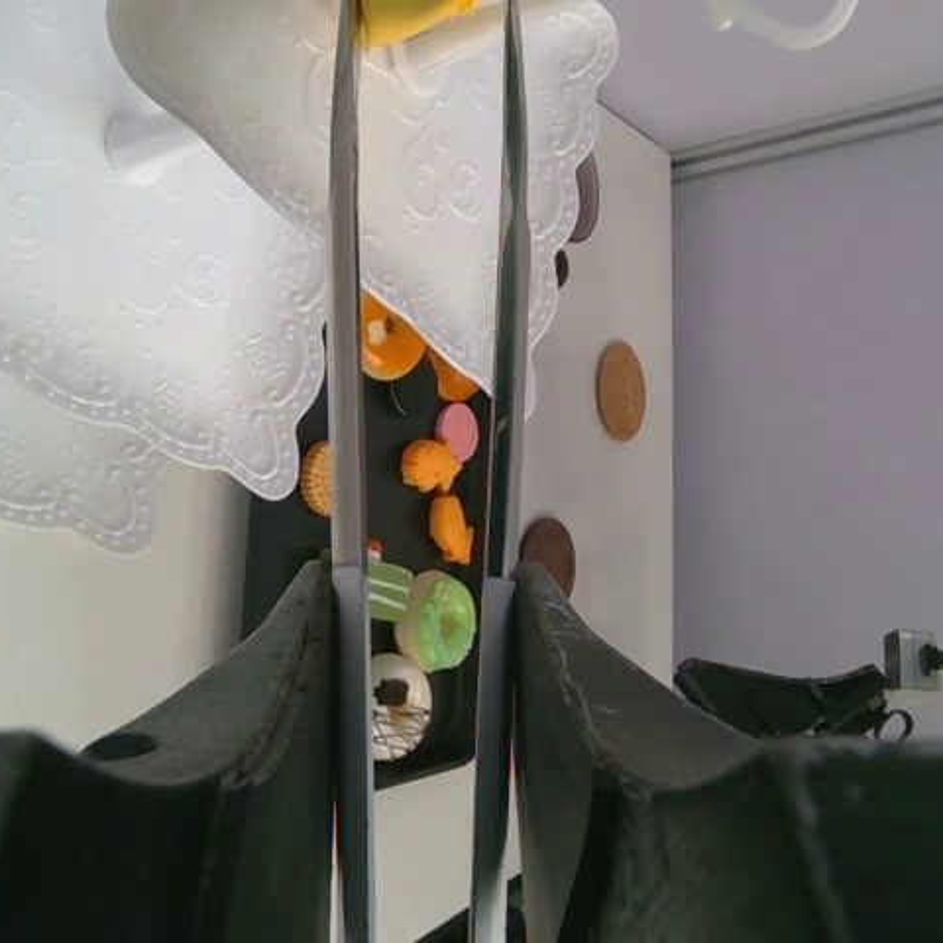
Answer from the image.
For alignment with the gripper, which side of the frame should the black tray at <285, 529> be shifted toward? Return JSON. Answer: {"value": "right"}
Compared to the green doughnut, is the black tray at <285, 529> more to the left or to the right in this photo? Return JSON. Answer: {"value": "left"}
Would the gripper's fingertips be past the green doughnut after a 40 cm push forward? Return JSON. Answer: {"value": true}
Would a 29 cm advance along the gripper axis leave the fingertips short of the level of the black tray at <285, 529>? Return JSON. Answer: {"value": false}
